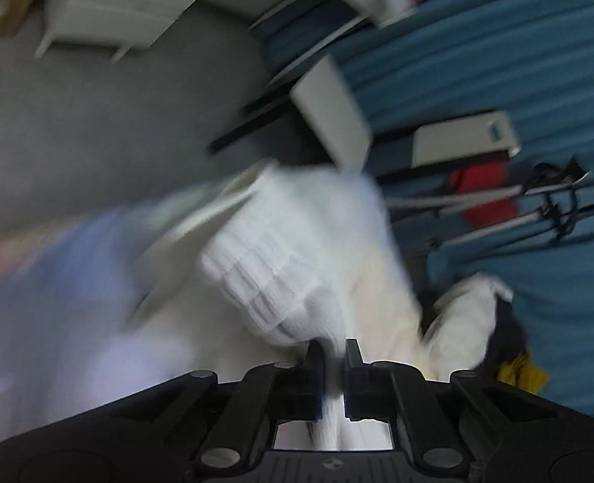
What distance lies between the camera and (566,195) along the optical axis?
3.673 ft

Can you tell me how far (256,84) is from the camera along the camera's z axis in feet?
5.925

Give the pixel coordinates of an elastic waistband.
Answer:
(288,267)

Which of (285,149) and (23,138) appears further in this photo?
(285,149)

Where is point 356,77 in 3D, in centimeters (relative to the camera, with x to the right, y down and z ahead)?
(26.4, -76.0, 165.1)

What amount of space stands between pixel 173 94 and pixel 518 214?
1.436 metres

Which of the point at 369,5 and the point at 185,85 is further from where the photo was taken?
the point at 185,85

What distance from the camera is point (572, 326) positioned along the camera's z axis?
1.364 metres

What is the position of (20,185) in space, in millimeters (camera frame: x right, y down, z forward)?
(-759, -159, 842)

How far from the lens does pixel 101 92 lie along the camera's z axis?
3.630 feet

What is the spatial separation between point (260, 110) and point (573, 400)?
2059 millimetres

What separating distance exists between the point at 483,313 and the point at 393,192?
2.059 feet

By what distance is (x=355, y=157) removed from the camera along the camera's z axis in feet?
4.360

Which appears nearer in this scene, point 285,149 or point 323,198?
point 323,198

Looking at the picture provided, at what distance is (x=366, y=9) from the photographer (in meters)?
1.263

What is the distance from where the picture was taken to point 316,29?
65.82 inches

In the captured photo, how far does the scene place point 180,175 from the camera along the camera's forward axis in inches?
51.56

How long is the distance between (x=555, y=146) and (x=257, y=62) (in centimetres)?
148.6
